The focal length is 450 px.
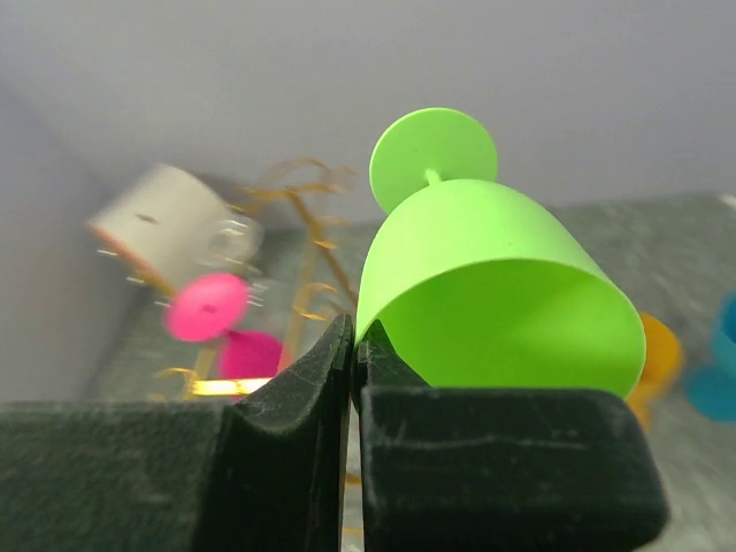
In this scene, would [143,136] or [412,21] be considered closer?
[412,21]

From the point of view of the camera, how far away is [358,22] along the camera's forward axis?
23.39 inches

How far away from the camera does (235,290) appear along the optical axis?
404 millimetres

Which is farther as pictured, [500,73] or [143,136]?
[143,136]

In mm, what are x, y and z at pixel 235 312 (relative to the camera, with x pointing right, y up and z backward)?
(-122, -34, -389)

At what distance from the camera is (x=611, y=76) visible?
1.957ft

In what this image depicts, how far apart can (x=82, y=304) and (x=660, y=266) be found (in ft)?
3.396

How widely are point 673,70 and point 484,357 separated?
1.957 feet

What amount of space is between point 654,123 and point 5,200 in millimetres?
1051

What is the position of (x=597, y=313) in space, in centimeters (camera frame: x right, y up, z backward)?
(7.5, -1.4, -15.3)

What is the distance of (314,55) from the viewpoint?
64.3 cm

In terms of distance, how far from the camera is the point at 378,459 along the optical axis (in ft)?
0.118

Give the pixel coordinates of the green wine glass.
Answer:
[495, 289]

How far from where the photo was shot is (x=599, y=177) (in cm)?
73.8

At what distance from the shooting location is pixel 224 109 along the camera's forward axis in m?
0.748

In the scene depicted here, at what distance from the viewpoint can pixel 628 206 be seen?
0.749m

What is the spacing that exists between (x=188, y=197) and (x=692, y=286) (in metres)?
0.784
